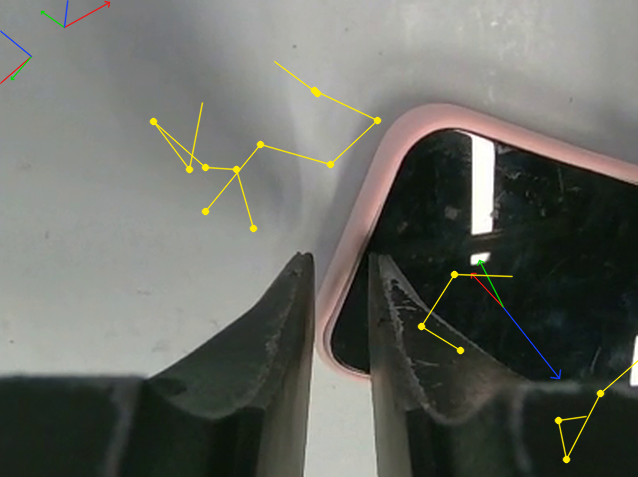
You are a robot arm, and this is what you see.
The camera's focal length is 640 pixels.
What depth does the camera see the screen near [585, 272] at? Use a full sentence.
Seen from the camera, the screen near [585, 272] lies at a depth of 0.158 metres.

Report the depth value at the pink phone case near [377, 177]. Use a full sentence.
The distance between the camera and the pink phone case near [377, 177] comes out to 0.142 metres.

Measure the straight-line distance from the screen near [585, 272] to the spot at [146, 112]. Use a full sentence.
Measured in 3D, the distance from the screen near [585, 272] to the spot at [146, 112] is 0.114 metres.

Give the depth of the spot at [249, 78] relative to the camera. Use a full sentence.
The camera sees the spot at [249, 78] at a depth of 0.139 metres.

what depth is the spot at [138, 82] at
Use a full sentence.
The distance between the camera and the spot at [138, 82] comes out to 0.137 metres.

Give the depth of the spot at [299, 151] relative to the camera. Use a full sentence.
The distance from the camera to the spot at [299, 151] is 0.148 metres.

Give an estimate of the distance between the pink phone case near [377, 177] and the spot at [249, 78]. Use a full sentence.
The Euclidean distance from the pink phone case near [377, 177] to the spot at [249, 78] measures 0.036 metres.

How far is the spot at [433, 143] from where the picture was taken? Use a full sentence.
The distance between the camera and the spot at [433, 143] comes out to 0.138 metres.

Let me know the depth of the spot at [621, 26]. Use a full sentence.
The distance between the camera and the spot at [621, 26] comes out to 0.143 metres.

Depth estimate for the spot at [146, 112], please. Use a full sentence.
The spot at [146, 112] lies at roughly 0.140 metres from the camera.

